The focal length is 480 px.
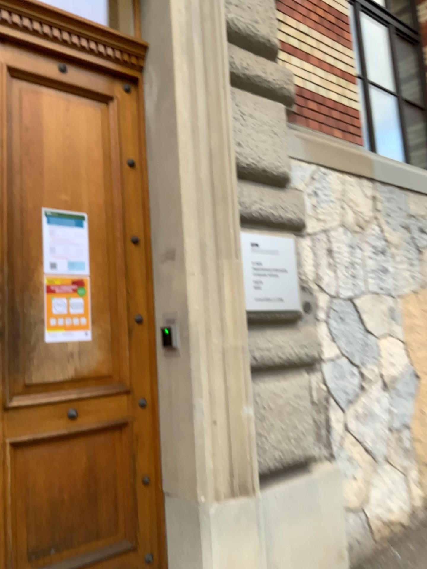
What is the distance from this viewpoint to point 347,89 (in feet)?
11.8

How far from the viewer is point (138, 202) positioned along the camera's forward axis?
8.03 ft

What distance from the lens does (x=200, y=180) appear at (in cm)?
226

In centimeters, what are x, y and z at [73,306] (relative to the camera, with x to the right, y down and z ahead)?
(-63, 13, 218)

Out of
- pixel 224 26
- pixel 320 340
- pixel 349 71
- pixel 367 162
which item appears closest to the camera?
pixel 224 26

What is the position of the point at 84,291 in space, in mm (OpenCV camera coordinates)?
(-595, 60, 2227)

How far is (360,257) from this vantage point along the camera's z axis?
317 centimetres

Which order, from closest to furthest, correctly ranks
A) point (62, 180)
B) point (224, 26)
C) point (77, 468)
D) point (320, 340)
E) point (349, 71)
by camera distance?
1. point (77, 468)
2. point (62, 180)
3. point (224, 26)
4. point (320, 340)
5. point (349, 71)

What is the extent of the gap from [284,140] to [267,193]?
0.42m

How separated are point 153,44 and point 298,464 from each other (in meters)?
2.32

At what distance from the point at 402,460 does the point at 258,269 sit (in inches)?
69.9

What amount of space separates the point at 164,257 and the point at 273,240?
1.96ft

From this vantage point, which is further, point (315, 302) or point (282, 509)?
point (315, 302)

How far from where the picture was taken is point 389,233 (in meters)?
3.44

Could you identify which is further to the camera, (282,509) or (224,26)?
(224,26)

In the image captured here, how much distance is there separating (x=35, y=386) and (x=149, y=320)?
1.97ft

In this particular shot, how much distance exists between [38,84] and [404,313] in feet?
8.92

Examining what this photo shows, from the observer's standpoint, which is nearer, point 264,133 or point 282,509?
point 282,509

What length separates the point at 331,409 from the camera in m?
2.77

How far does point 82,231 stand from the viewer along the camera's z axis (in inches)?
89.2

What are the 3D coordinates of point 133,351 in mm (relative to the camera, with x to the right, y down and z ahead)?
(-384, 353, 2322)

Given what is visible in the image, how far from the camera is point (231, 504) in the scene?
2.07m

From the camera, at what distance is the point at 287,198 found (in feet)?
8.86
